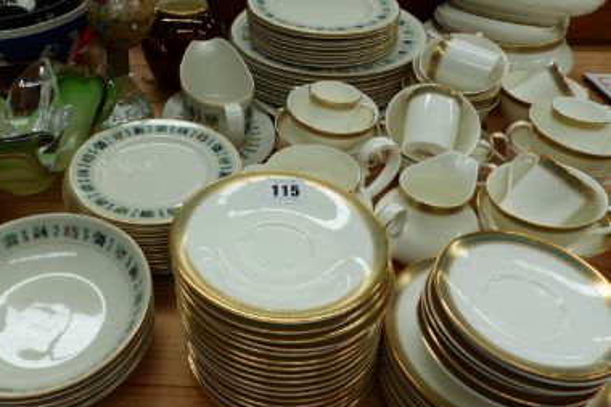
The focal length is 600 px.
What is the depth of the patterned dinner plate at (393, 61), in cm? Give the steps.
Edges: (229, 39), (426, 38)
True size ≈ 33.5 cm
Apparent size = √((426 - 229)² + (39 - 38)²) = 197 px
Depth = focal length × true size / apparent size = 600 × 33.5 / 197 = 102.0 cm
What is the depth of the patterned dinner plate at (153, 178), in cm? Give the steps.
Edges: (67, 169), (241, 169)
True size ≈ 23.0 cm
Apparent size = 241 - 67 = 174 px
Depth = focal length × true size / apparent size = 600 × 23.0 / 174 = 79.3 cm
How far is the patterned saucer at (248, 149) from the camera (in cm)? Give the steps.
Edges: (173, 95), (271, 154)
True size ≈ 18.3 cm
Apparent size = √((271 - 173)² + (154 - 95)²) = 114 px
Depth = focal length × true size / apparent size = 600 × 18.3 / 114 = 96.3 cm
